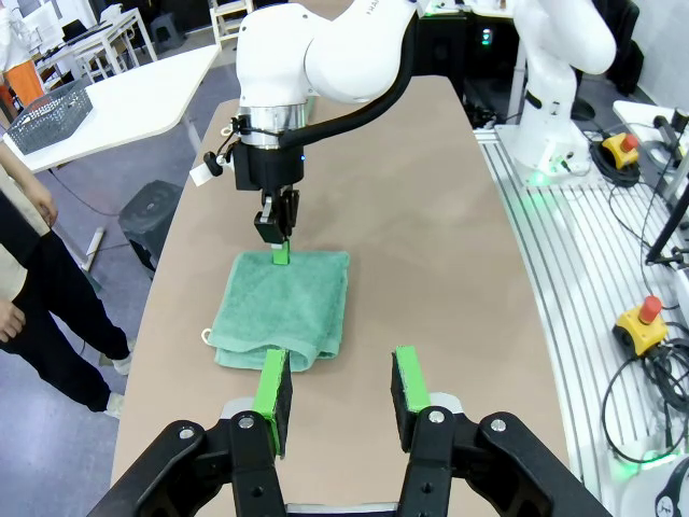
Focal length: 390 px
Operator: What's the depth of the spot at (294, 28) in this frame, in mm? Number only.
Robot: 385
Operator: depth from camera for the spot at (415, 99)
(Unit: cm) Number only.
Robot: 82
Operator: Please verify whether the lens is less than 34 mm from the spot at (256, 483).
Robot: no
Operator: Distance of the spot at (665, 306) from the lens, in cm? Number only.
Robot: 59
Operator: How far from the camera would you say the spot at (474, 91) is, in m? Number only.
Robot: 2.30
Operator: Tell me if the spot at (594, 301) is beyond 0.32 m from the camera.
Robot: yes
